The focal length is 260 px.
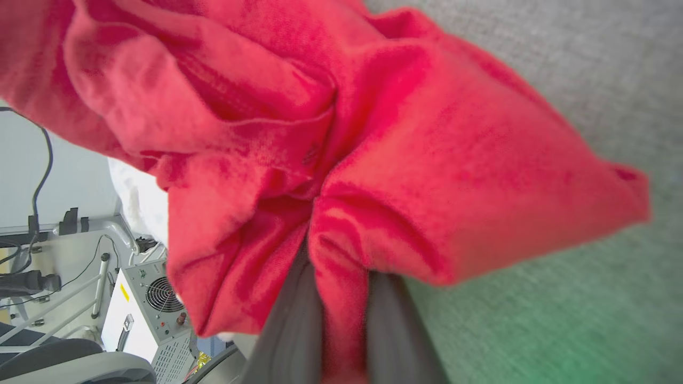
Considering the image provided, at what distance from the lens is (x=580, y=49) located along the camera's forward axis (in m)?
0.053

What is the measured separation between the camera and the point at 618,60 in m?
0.049

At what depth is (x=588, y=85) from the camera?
5.4cm

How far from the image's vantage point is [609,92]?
0.052 m

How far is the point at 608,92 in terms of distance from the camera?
0.052 metres

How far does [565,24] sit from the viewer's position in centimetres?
5.4

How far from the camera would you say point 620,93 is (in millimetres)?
50
